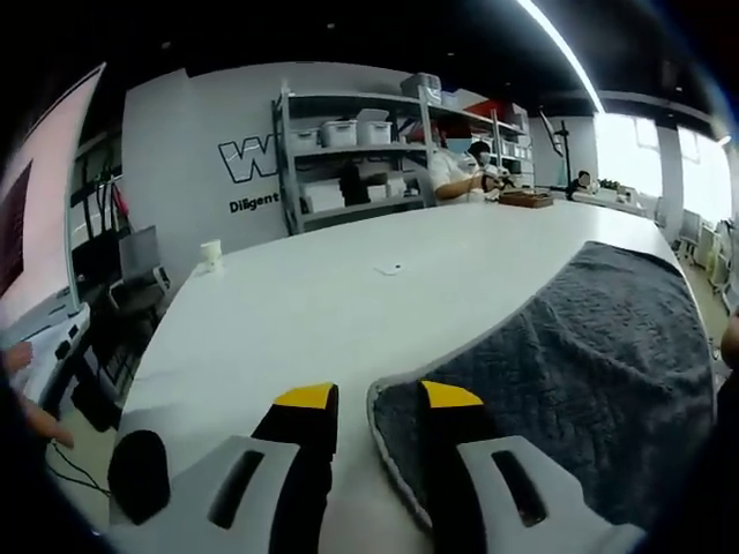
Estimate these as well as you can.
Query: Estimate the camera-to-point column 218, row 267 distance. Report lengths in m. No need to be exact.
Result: About 0.6 m
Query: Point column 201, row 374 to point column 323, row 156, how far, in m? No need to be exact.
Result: About 2.8 m
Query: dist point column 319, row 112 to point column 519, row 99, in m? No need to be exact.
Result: About 4.5 m
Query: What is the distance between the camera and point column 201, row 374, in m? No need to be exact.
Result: About 0.2 m
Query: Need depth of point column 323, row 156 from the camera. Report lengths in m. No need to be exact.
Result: About 2.5 m
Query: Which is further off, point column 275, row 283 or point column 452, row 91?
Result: Point column 452, row 91
